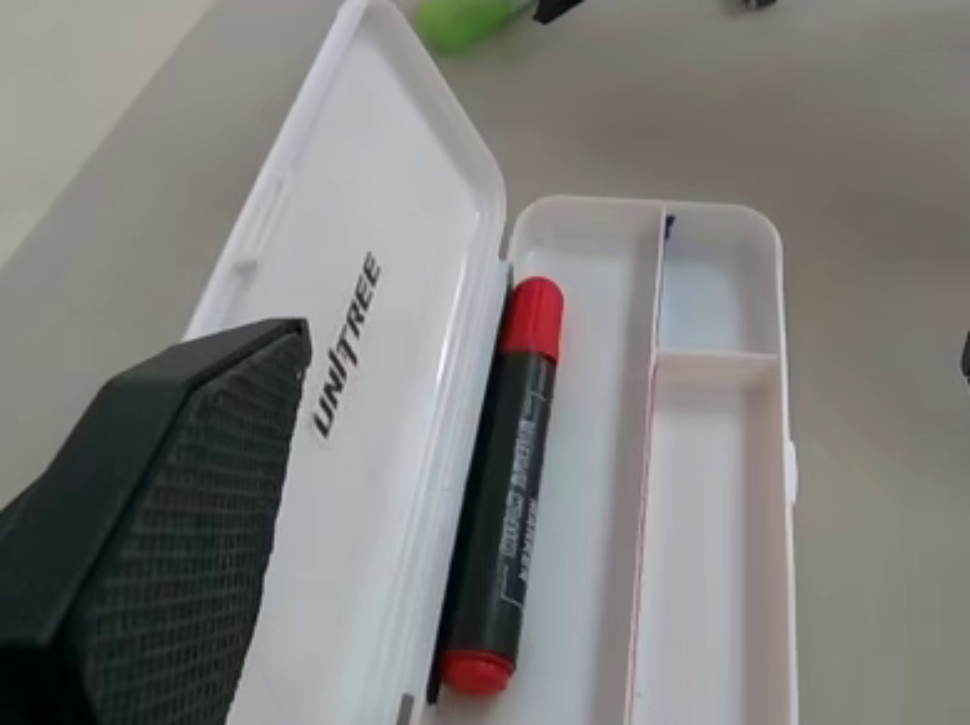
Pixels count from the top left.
In the real world, how long is the red marker near (507, 464)? In centimetres, please. Roughly is fine.
Answer:
12
depth of the red marker near (507, 464)
In centimetres, please. Roughly is fine.
Answer:
26
I need the width of the red marker near (507, 464). In centimetres, please. Roughly is fine.
Answer:
2
